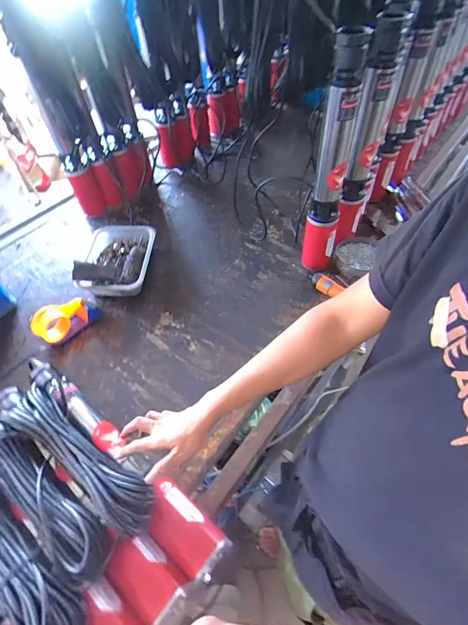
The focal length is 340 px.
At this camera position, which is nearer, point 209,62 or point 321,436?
point 321,436

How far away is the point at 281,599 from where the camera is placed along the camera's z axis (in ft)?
3.994

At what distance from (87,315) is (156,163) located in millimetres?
743

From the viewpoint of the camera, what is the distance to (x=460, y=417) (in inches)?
10.53

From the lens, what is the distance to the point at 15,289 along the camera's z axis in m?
1.024

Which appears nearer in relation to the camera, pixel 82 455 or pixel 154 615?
pixel 154 615

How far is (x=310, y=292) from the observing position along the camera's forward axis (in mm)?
939

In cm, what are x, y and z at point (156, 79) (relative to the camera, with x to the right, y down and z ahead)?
(-20.9, -62.4, 90.6)

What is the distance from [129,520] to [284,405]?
1.192ft

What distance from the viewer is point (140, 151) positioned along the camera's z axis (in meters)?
1.195

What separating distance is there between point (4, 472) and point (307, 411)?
107.5 cm

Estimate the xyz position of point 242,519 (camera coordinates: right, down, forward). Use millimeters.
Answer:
(30, 728, 1190)

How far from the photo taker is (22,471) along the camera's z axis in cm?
58.1

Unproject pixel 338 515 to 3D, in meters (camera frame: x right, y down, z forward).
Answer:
(0.119, 0.230, 0.385)

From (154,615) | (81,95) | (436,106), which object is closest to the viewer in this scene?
(154,615)

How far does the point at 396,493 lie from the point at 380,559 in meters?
0.060

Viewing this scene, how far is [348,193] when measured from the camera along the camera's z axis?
902mm

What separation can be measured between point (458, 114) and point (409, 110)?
76.6cm

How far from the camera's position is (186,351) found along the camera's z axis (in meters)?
0.836

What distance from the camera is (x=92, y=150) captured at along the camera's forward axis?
1091 millimetres

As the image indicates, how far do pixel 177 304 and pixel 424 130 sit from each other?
1.080 meters

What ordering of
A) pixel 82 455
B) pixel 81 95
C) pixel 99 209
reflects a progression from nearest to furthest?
pixel 82 455
pixel 81 95
pixel 99 209
